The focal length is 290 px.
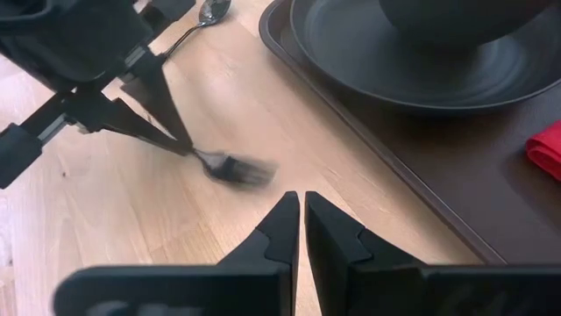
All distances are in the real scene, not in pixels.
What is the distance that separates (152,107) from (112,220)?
0.096 m

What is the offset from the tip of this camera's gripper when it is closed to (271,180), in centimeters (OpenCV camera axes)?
(-1.9, 0.0, 11.7)

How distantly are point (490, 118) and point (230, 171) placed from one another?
216mm

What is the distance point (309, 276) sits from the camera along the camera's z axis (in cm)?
18.6

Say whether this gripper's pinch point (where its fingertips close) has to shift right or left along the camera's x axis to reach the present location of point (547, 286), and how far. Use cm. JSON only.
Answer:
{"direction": "right", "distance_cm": 2.1}

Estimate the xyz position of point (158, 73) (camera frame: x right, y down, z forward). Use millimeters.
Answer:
(-96, -66, 221)

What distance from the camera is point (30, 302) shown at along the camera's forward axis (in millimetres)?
199

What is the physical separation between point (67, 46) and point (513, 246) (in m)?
0.292

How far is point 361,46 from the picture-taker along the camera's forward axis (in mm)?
277

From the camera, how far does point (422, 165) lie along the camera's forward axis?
21.4 cm

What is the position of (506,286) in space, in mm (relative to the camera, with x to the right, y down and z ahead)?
(27, 16, 34)

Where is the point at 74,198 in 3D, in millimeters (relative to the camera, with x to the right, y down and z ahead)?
(-177, 35, 240)

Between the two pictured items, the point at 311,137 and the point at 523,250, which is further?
the point at 311,137

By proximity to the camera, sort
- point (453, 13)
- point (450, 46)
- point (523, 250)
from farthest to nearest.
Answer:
1. point (450, 46)
2. point (453, 13)
3. point (523, 250)

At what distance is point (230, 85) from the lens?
287mm

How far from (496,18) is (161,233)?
11.33 inches

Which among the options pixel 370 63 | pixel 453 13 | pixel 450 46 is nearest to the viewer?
pixel 453 13

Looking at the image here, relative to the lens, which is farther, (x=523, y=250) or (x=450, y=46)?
(x=450, y=46)

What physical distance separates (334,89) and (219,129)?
0.353ft

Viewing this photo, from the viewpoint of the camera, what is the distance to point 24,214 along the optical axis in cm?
23.8

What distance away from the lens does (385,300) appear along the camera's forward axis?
0.160ft

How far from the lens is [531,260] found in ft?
0.567

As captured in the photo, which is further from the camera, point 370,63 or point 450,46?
point 370,63

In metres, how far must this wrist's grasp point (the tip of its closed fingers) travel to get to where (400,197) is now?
0.124

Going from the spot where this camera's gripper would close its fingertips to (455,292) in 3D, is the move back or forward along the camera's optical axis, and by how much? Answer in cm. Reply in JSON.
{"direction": "back", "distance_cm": 7.5}

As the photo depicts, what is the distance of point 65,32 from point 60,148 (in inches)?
6.48

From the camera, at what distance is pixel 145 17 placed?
203 millimetres
